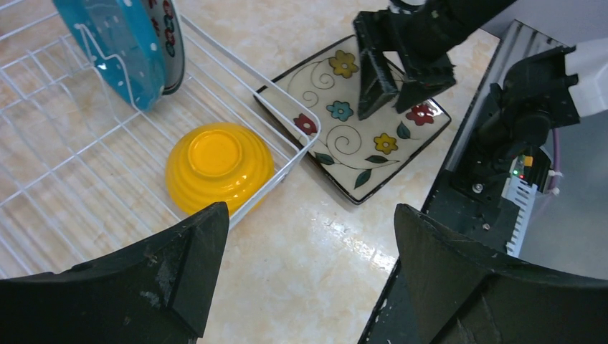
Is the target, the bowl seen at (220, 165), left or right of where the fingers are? left
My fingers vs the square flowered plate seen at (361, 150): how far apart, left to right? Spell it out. right by seven centimetres
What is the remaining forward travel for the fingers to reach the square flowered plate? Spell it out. twenty-two centimetres
